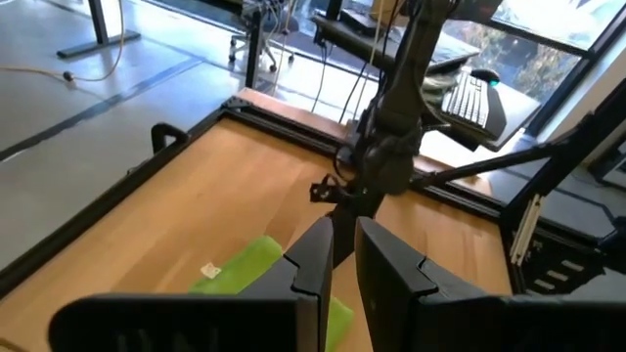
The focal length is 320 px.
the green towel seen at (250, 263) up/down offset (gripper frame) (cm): 24.5 down
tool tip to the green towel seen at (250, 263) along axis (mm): 333
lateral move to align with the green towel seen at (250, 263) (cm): 11.5 left
